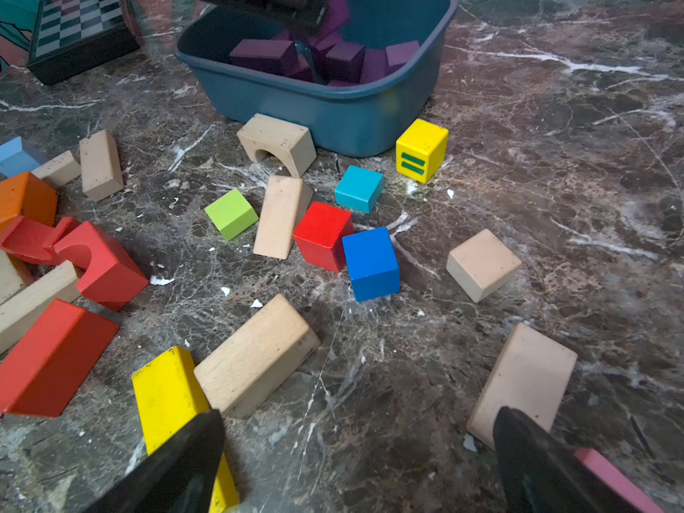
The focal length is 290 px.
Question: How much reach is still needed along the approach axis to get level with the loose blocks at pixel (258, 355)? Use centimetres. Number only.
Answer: 5.3

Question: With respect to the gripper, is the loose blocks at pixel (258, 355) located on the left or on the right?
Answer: left

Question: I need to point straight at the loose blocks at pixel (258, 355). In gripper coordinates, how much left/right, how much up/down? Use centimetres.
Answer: 5.1 left, 2.1 down

